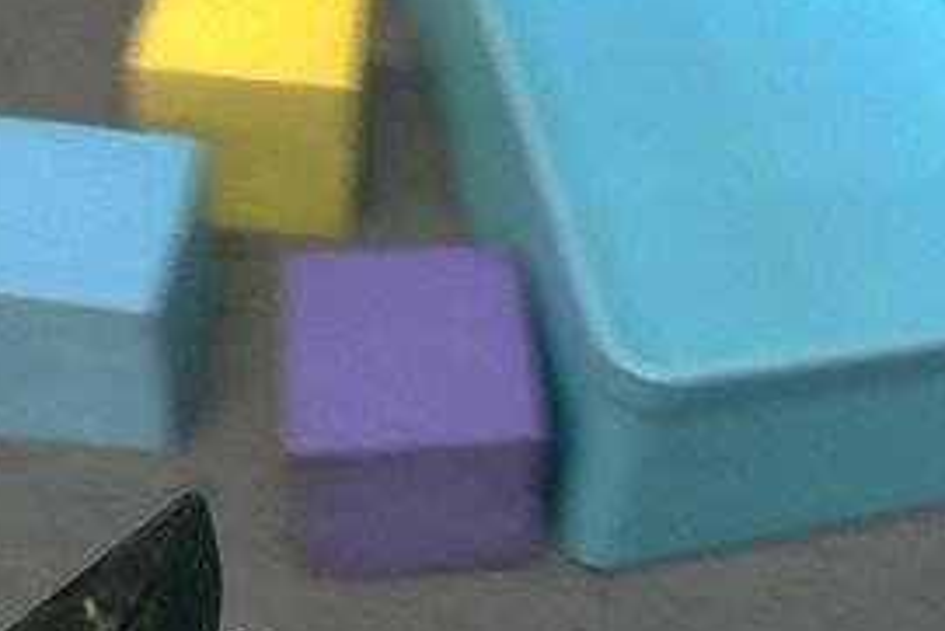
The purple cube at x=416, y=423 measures 2.3 inches across.
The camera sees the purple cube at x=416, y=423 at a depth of 12.3 inches.
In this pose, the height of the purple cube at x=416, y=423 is 2.4 inches.
